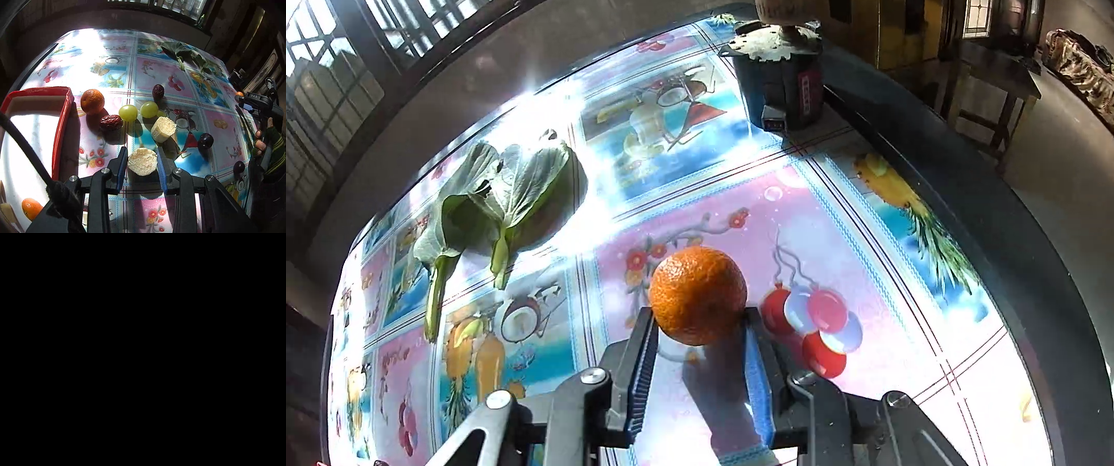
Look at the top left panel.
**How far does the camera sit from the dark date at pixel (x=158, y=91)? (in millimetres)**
177 mm

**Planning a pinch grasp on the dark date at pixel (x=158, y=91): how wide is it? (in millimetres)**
21 mm

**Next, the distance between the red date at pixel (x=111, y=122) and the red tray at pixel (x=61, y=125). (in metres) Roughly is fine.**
0.06 m

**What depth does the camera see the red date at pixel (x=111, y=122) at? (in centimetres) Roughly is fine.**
13 cm

